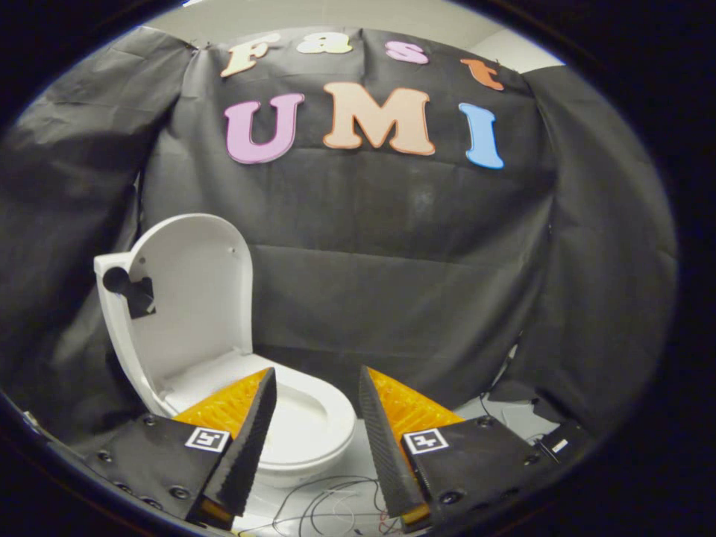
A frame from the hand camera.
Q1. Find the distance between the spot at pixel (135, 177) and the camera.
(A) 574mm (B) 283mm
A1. (A) 574mm

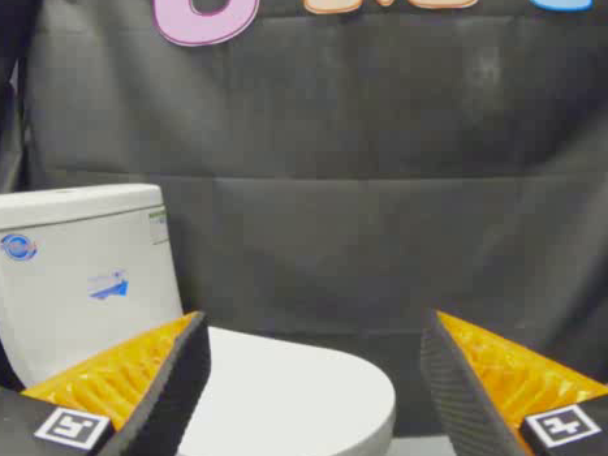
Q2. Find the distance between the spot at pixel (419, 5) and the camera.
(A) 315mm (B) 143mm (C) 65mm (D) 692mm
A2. (D) 692mm

